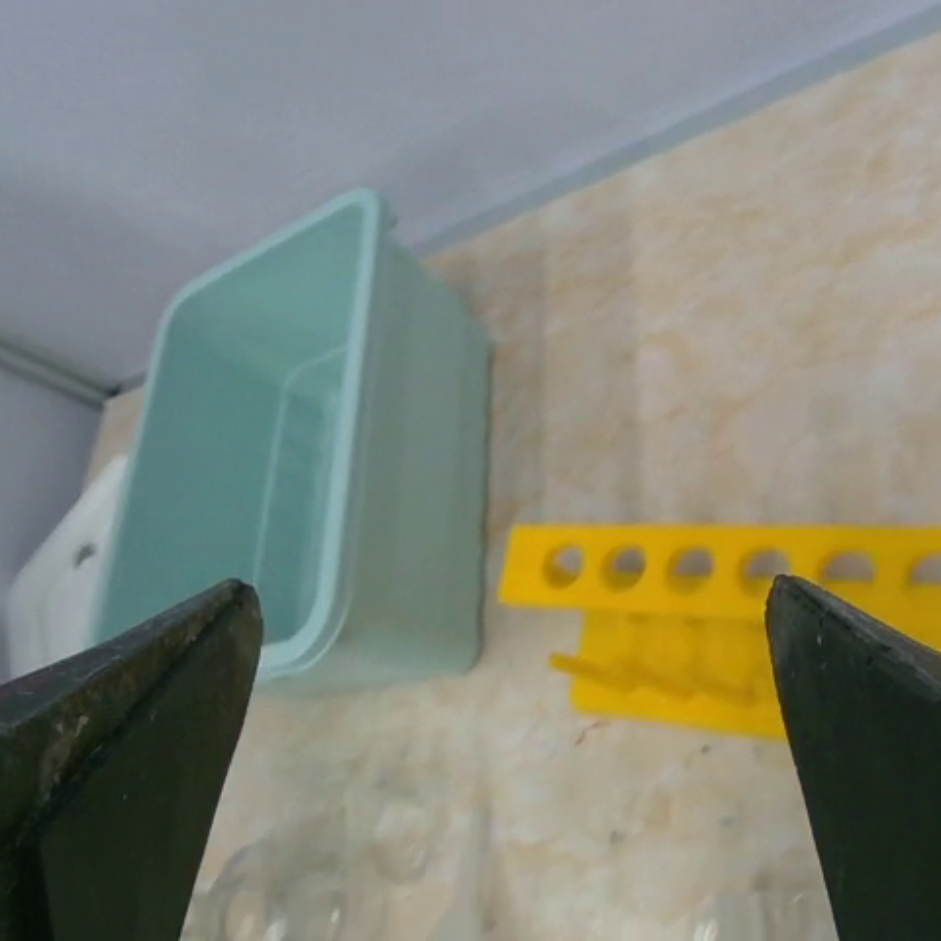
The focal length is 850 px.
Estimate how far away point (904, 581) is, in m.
0.302
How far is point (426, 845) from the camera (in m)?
0.485
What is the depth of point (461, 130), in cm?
62.4
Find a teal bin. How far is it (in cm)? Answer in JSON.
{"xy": [312, 432], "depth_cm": 66.5}
